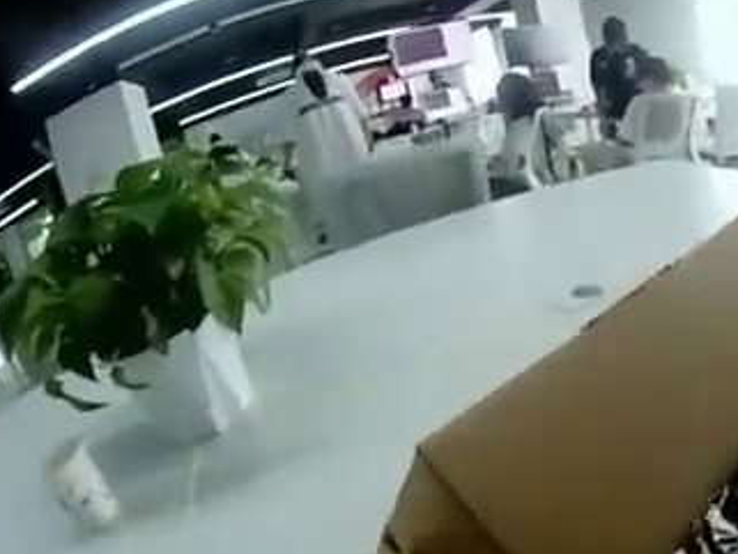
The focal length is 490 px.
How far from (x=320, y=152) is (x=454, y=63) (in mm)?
1367

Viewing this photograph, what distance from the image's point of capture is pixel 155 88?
571.1 cm

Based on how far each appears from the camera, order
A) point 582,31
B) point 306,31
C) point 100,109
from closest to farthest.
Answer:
point 100,109 → point 582,31 → point 306,31

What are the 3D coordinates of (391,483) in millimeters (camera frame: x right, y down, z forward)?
(14, 159, 355)

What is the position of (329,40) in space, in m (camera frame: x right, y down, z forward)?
(-0.667, -3.242, 6.147)

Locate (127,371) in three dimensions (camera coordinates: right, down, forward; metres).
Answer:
(-0.251, 0.084, 0.449)

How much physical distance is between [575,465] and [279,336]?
68.6cm

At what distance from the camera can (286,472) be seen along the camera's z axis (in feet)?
1.36

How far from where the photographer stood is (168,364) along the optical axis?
1.551 ft

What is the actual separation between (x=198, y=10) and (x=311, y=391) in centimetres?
508.7

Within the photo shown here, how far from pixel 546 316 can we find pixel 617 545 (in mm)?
498

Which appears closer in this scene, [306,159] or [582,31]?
[306,159]

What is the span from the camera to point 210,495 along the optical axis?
416 millimetres

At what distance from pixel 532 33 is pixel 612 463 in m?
4.23

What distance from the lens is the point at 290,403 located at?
1.732ft

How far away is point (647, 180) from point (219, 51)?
5840 millimetres

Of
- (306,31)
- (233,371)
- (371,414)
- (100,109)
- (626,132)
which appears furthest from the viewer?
(306,31)

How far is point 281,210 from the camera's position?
597mm

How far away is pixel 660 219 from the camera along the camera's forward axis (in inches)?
28.36

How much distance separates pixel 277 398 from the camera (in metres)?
0.55

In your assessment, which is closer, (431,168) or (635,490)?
(635,490)

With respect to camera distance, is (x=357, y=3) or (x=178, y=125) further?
(x=178, y=125)

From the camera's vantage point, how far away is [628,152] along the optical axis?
2495 mm
